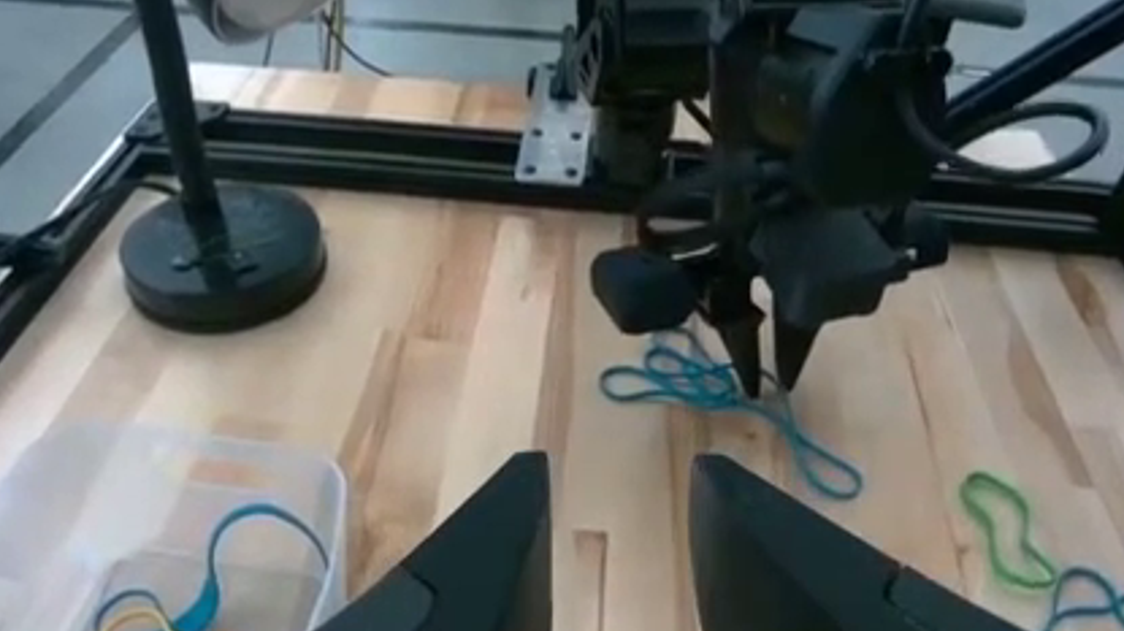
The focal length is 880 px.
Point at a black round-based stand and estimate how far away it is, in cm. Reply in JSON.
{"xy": [207, 288], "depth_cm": 52.6}
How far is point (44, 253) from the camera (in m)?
0.55
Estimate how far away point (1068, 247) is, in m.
0.63
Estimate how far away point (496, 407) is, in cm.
49.8
